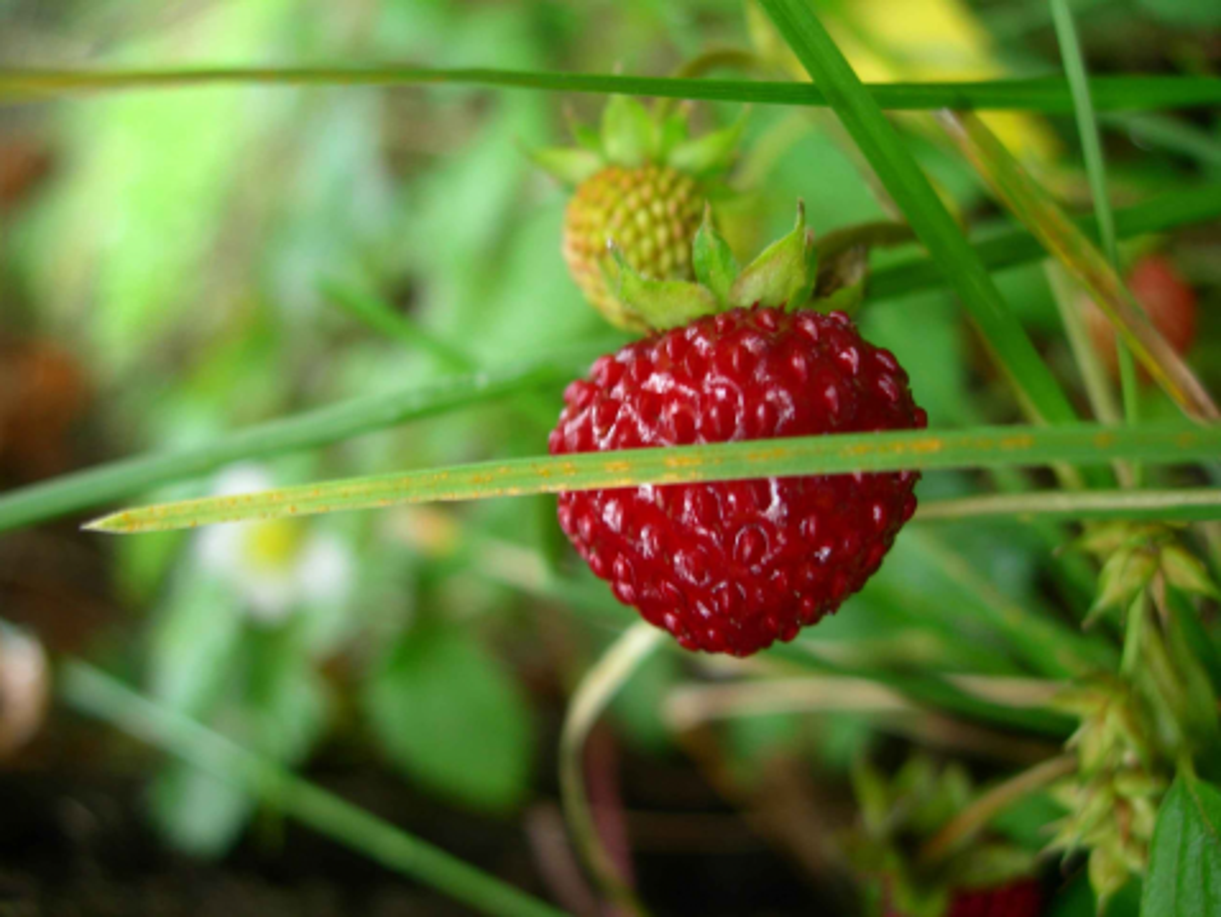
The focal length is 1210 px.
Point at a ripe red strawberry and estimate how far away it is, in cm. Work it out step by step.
Position in the image: (739, 524)
Edges: (688, 647), (800, 228)
Size in the image = sqrt((800 - 688)**2 + (647 - 228)**2) = 434 px
Real size ~ 1.4 cm
Depth = focal length * real size / size in the image = 1210 * 1.4 / 434 = 3.9 cm
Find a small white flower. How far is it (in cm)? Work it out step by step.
Position in the image: (274, 555)
Edges: (213, 491), (341, 601)
Size in the image = sqrt((341 - 213)**2 + (601 - 491)**2) = 169 px
Real size ~ 1.5 cm
Depth = focal length * real size / size in the image = 1210 * 1.5 / 169 = 10.7 cm
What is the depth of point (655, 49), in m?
0.097
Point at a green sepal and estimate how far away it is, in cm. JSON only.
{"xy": [657, 295], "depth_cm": 4.1}
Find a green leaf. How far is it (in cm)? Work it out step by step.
Position in the image: (453, 719)
Edges: (397, 644), (514, 803)
Size in the image = sqrt((514 - 397)**2 + (803 - 644)**2) = 197 px
Real size ~ 1.6 cm
Depth = focal length * real size / size in the image = 1210 * 1.6 / 197 = 9.8 cm
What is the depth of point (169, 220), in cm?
12.2
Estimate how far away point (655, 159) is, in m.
0.047
